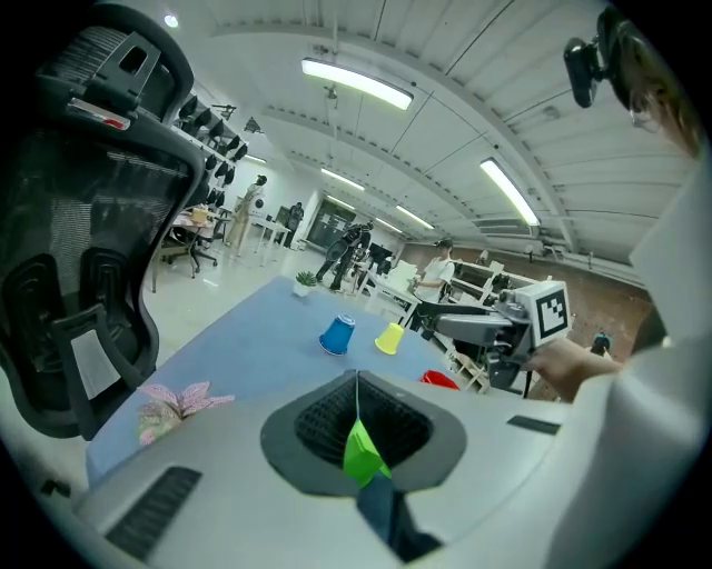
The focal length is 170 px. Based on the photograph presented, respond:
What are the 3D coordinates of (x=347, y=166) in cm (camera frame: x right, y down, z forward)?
(-15.8, -318.6, 380.8)

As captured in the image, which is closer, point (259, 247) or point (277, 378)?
point (277, 378)

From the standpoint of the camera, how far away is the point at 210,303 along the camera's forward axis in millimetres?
1327

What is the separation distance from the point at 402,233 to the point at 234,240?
4401 mm

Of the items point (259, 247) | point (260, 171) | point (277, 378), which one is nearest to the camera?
point (277, 378)

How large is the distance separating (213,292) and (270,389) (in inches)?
73.53

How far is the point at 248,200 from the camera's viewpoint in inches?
107.07

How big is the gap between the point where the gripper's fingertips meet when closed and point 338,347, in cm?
27.4

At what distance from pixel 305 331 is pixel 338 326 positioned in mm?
94

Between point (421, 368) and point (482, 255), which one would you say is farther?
point (482, 255)

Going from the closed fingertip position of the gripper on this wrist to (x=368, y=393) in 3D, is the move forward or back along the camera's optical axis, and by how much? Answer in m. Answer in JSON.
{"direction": "back", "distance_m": 0.022}

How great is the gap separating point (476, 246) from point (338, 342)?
474.5cm

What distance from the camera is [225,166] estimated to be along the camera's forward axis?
1.759 metres

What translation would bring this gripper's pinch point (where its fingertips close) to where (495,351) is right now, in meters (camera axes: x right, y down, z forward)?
(0.188, 0.035, 0.073)

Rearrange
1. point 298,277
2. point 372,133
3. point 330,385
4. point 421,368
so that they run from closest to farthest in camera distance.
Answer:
point 330,385
point 421,368
point 298,277
point 372,133

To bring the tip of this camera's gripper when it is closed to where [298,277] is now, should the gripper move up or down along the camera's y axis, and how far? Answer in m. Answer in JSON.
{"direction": "up", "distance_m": 0.090}

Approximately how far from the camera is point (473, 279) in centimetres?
320.2

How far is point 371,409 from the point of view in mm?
85

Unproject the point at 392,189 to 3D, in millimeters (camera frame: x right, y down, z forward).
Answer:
(1020, -2632, 4032)

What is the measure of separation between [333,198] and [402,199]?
2.014 meters

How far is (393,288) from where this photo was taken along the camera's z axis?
5.996 ft

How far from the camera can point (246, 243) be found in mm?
3610

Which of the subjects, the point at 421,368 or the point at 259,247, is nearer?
the point at 421,368

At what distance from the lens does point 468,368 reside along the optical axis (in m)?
2.072

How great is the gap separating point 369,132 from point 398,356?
334.6cm

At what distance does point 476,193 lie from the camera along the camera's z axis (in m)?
2.378

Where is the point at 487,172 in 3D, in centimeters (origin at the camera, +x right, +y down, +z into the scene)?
(155.5, -134.3, 140.9)
